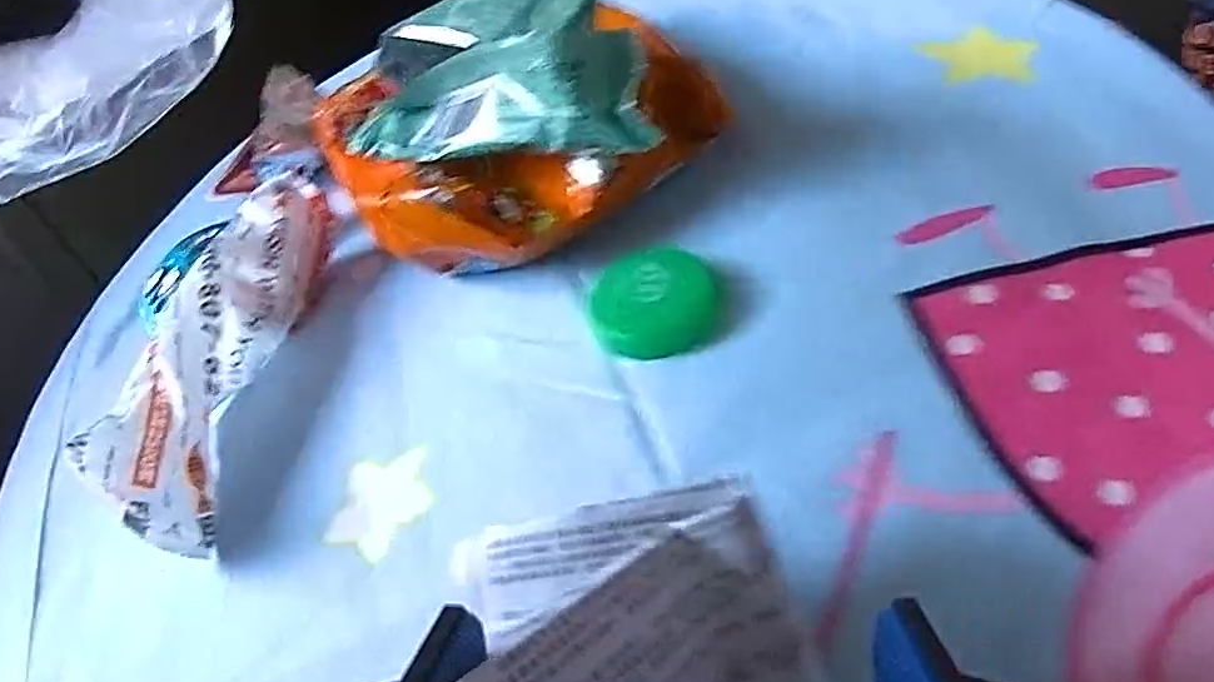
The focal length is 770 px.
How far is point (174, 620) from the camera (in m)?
0.20
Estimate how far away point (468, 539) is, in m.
0.19
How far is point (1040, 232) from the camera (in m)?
0.20
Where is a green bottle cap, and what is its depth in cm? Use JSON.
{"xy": [656, 302], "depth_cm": 21.3}
